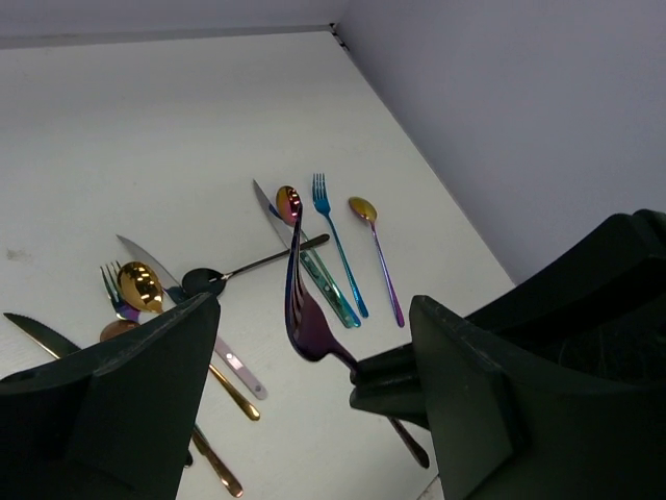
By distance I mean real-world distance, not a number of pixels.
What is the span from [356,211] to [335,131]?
16.2 cm

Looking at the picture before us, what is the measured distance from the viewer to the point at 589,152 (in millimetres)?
588

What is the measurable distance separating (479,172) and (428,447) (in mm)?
471

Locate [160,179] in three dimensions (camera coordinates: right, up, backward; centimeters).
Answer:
(-20.3, 9.2, -48.9)

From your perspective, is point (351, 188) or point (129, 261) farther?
point (351, 188)

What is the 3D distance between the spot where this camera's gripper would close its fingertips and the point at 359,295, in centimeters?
39.7

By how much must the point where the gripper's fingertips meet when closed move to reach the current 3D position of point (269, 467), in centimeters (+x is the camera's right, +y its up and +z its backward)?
(-5.4, -19.4, -25.4)

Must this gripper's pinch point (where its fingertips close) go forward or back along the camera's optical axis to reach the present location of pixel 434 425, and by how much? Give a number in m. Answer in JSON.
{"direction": "back", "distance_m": 0.031}

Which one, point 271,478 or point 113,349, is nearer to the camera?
point 113,349

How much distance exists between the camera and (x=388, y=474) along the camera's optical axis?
455mm

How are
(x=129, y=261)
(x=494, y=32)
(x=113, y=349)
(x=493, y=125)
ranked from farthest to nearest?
1. (x=493, y=125)
2. (x=494, y=32)
3. (x=129, y=261)
4. (x=113, y=349)

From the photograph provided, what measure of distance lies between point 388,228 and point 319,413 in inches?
11.58

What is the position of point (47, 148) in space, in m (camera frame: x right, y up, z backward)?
(-0.311, 0.119, -0.444)

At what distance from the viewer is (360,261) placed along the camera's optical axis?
57.0 cm

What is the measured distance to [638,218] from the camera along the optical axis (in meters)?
0.132

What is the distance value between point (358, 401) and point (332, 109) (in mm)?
607

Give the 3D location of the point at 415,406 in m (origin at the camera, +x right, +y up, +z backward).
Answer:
(0.033, -0.057, -0.155)

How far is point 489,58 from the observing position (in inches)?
25.21

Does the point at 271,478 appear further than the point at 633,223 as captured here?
Yes

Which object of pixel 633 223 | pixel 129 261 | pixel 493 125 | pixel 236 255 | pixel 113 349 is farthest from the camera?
pixel 493 125

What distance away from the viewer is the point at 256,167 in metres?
0.561

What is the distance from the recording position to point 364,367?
0.556 feet

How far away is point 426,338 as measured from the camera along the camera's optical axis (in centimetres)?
12.8

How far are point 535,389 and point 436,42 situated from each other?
2.482ft

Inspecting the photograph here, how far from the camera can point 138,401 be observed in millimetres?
89

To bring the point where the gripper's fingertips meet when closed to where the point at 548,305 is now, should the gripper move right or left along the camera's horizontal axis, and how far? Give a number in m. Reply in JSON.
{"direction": "right", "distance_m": 0.083}

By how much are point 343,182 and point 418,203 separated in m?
0.142
